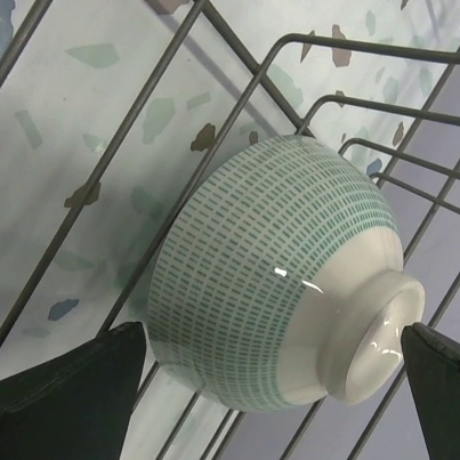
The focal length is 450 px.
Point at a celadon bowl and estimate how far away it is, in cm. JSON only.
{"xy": [265, 283], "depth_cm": 13.5}
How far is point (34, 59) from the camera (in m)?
0.12
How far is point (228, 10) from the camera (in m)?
0.15
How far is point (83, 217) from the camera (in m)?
0.15
